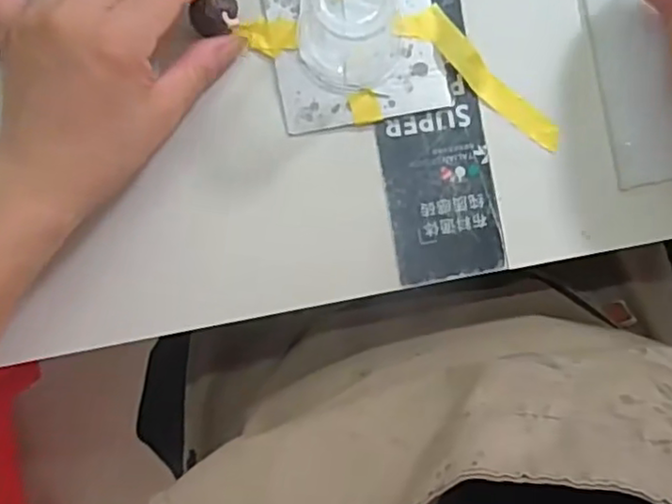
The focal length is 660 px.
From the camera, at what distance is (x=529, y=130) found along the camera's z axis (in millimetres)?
352

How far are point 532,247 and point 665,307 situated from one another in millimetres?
208

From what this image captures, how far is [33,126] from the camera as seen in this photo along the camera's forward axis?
0.299 metres

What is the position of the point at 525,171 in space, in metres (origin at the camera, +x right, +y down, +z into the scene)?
(0.106, -0.045, 0.357)

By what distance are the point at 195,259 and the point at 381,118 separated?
0.123 meters

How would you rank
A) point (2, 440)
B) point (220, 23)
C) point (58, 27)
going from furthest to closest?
point (2, 440), point (220, 23), point (58, 27)

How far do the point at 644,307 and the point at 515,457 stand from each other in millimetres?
315

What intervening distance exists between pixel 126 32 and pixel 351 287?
166 mm

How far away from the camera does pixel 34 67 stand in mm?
296

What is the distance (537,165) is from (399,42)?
10.2cm

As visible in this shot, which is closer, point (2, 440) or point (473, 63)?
point (473, 63)

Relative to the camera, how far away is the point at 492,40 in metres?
0.358

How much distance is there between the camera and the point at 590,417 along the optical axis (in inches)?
9.61

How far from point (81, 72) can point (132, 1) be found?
41 millimetres

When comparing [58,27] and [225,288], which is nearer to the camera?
[58,27]

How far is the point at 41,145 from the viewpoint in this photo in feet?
0.974

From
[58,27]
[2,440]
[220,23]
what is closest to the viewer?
[58,27]

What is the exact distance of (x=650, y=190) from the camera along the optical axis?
35.3cm

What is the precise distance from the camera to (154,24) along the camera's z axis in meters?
0.304

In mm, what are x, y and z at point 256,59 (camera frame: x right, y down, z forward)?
(-42, -103, 356)

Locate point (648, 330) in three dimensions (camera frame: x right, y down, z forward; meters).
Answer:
(0.235, 0.059, 0.477)

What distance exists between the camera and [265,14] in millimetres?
357

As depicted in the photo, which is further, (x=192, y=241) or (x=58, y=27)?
(x=192, y=241)
